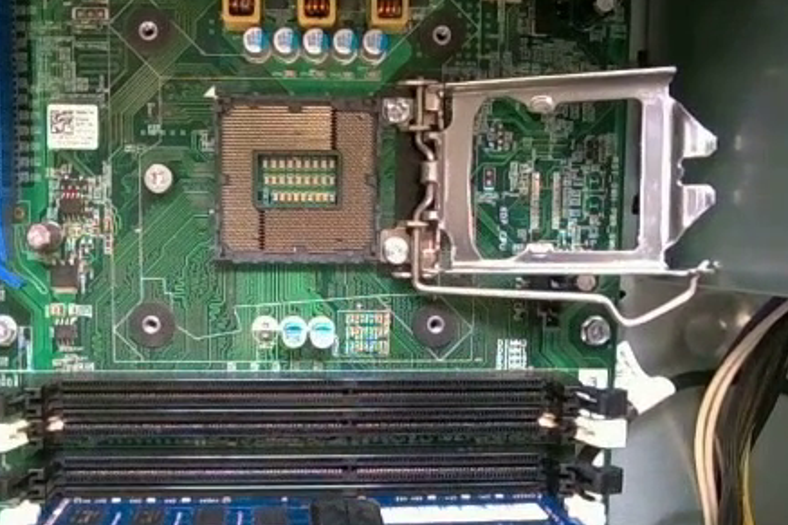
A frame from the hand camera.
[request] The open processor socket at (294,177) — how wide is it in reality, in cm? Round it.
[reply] 4
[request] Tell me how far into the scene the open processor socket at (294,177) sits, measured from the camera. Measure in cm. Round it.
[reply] 18
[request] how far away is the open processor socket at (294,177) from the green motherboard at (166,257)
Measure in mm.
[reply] 39
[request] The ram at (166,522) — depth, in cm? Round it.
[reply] 17
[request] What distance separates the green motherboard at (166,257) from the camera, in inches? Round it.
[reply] 7
